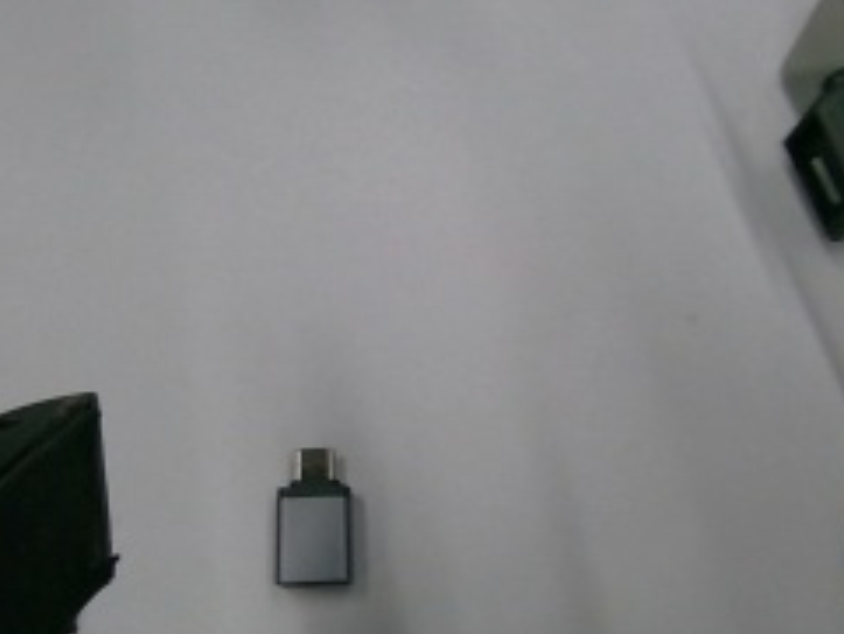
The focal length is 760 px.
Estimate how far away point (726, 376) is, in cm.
16.2
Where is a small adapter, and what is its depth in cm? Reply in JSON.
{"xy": [313, 527], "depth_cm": 14.5}
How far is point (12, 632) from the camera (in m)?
0.07
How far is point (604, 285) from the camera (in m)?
0.17
